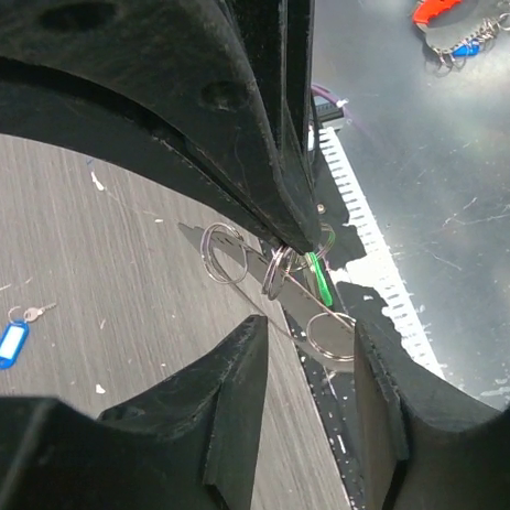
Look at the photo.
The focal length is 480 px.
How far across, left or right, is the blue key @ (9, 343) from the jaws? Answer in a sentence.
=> The side offset from the fingertips to the blue key @ (9, 343) works out to 29.8 cm left.
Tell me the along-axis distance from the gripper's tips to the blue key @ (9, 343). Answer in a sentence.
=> Only counting the approach direction, the blue key @ (9, 343) is forward of the fingertip plane by 15.9 cm.
